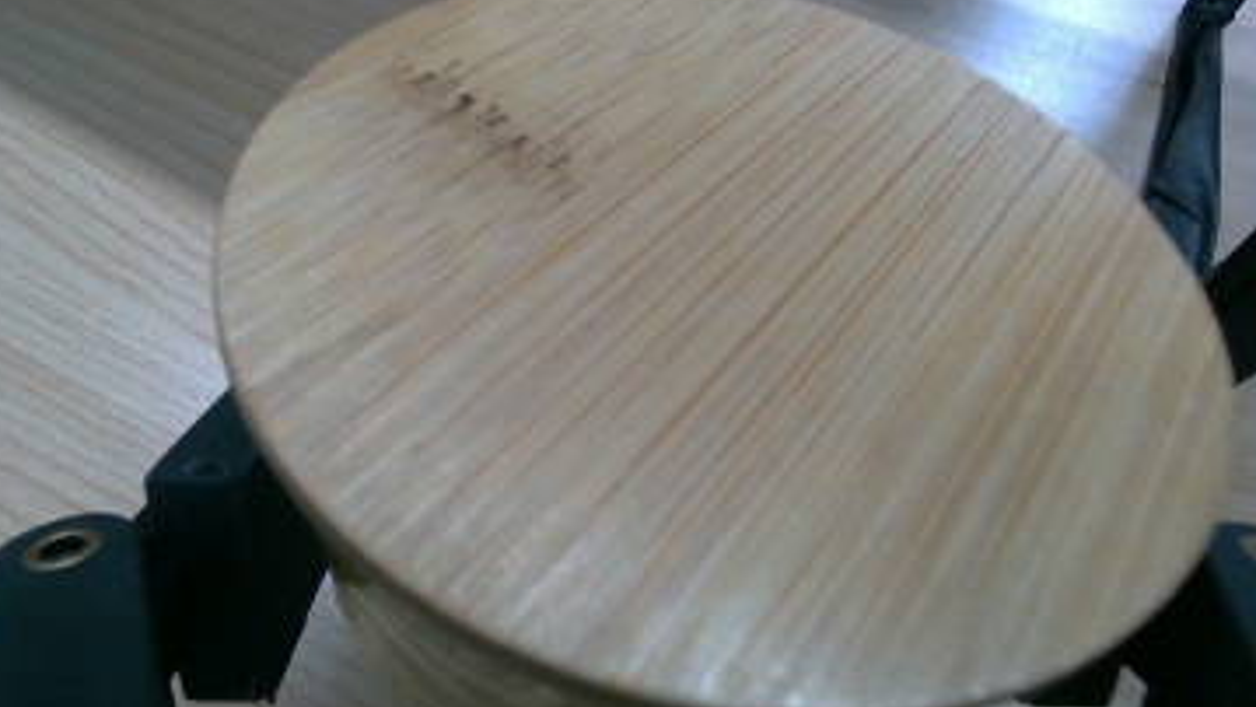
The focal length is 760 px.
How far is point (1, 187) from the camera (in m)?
0.17
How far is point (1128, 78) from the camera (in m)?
0.23
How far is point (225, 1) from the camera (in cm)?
22.3
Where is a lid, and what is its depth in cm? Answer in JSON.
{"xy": [715, 337], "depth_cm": 4.4}
